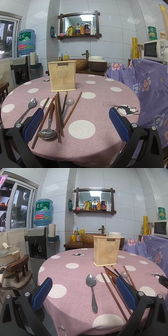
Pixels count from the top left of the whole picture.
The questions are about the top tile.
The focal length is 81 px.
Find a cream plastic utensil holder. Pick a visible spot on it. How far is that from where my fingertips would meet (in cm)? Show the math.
Where the fingertips would meet: at (76, 107), depth ≈ 12.9 cm
Cream plastic utensil holder: at (62, 78), depth ≈ 40.6 cm
Ahead = object depth − fingertip depth = 40.6 − 12.9 = 27.7 cm
Right of the fingertips ≈ -6.8 cm
Down from the fingertips ≈ -7.2 cm
Straight-line distance = √(ahead² + right² + down²) = √(27.7² + (-6.8)² + (-7.2)²) = 29.4 cm
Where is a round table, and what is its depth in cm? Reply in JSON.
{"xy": [102, 105], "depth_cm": 29.5}
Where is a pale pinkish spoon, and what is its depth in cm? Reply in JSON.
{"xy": [68, 104], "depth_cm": 30.3}
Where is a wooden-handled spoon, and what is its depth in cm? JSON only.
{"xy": [49, 126], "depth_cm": 19.8}
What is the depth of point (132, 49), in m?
0.966
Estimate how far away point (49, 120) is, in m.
0.221
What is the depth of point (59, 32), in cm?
128.4
